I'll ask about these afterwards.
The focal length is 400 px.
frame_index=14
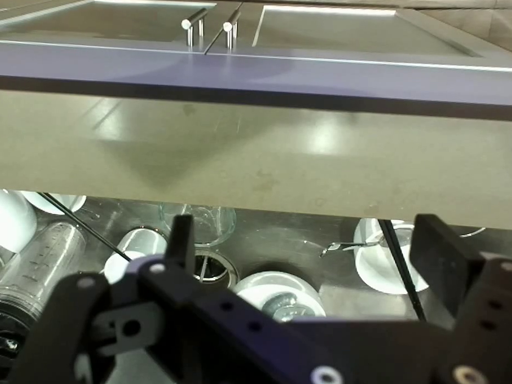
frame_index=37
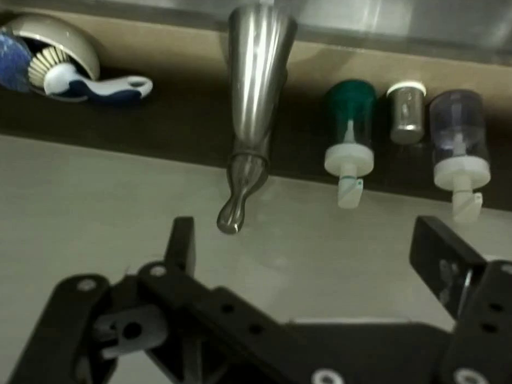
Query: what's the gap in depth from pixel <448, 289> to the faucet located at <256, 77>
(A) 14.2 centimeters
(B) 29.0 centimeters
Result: (B) 29.0 centimeters
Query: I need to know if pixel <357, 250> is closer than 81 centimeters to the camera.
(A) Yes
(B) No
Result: (A) Yes
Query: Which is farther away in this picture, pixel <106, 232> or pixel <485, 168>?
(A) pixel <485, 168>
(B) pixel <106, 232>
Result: (B) pixel <106, 232>
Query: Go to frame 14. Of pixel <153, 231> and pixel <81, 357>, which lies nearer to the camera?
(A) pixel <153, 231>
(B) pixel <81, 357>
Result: (B) pixel <81, 357>
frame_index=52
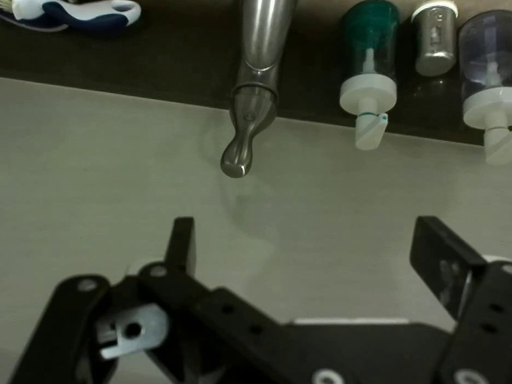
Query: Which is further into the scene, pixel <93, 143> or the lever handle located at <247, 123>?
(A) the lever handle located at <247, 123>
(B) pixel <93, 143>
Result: (B) pixel <93, 143>
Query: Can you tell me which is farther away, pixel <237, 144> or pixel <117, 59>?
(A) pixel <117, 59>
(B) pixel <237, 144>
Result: (A) pixel <117, 59>
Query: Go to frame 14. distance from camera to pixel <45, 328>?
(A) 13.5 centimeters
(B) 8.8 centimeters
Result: (B) 8.8 centimeters
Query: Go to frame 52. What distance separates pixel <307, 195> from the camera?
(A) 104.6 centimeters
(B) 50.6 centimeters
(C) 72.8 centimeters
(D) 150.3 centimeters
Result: (B) 50.6 centimeters
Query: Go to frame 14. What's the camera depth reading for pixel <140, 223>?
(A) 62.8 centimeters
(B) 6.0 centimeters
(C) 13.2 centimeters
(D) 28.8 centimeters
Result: (A) 62.8 centimeters
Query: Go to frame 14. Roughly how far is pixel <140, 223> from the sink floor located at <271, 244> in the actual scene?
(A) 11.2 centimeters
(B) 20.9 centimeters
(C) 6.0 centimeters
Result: (B) 20.9 centimeters
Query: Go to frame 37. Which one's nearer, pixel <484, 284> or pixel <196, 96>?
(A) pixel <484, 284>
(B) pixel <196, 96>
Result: (A) pixel <484, 284>
